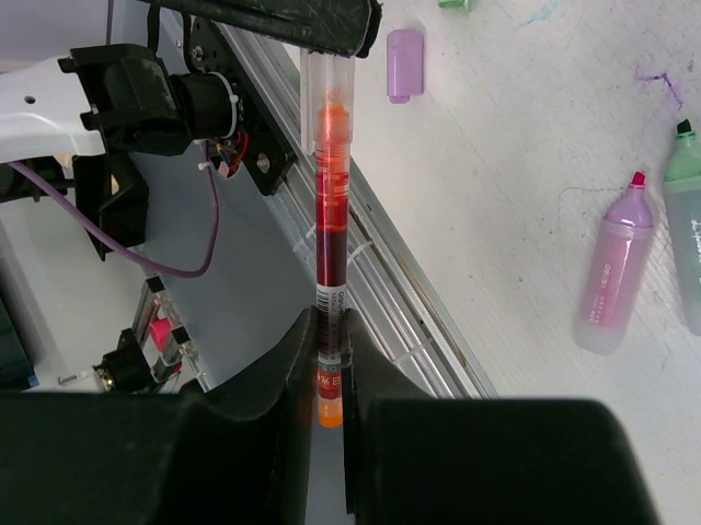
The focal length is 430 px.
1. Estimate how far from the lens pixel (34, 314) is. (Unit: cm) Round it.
around 194 centimetres
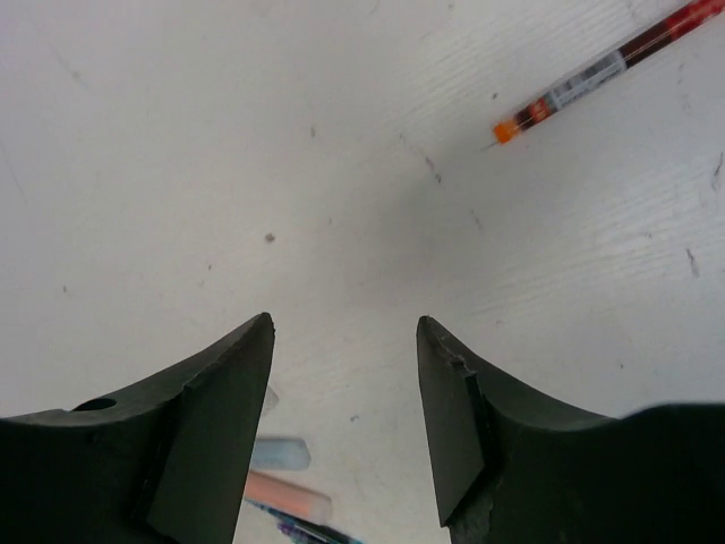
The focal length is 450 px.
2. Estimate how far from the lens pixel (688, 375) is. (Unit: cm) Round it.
around 23 centimetres
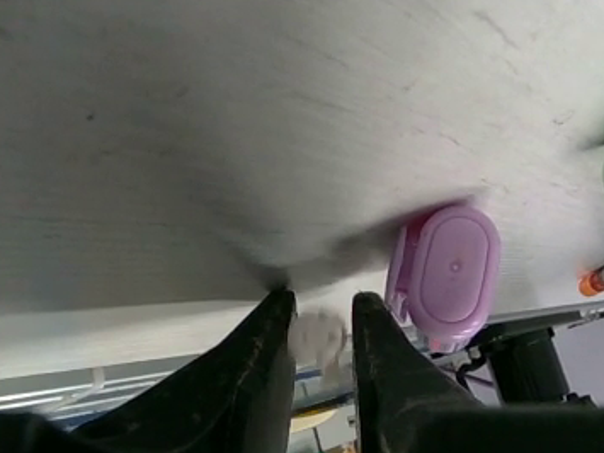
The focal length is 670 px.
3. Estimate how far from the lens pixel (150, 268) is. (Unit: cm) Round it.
around 10 centimetres
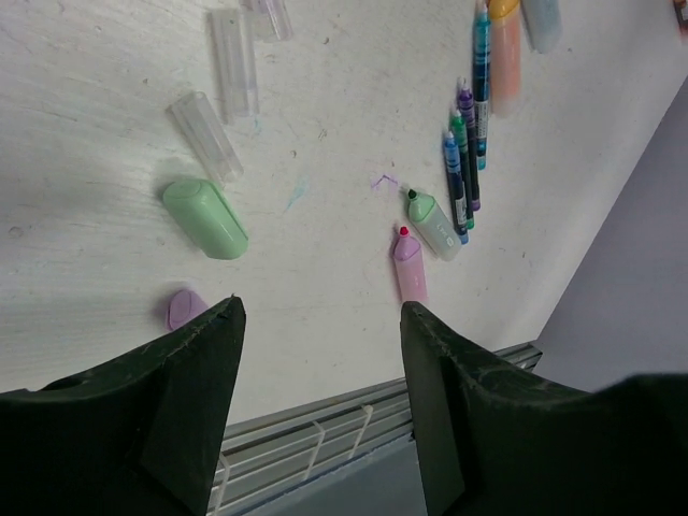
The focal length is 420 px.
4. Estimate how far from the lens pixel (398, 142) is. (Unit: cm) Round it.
around 27 centimetres
